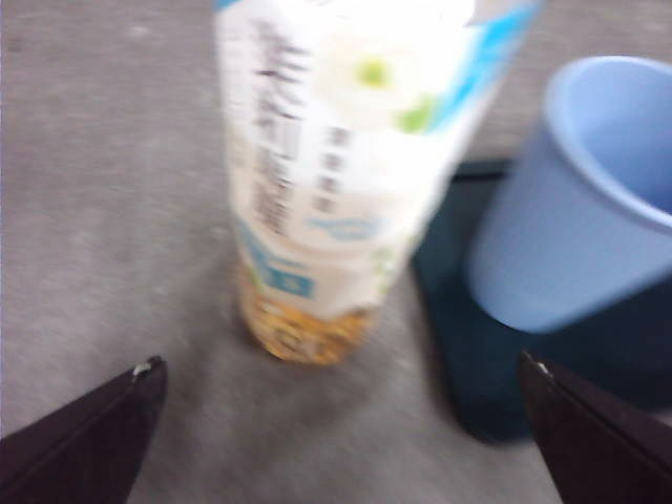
Looking at the image, the blue cup located at (x=574, y=235) is positioned relative to the bottle located at (x=355, y=100) in this vertical direction: down.
direction to move the bottle located at (x=355, y=100) to reach the blue cup located at (x=574, y=235), left or right: right
Pushing the bottle located at (x=355, y=100) to the blue cup located at (x=574, y=235) moves it, in depth from the camera, farther
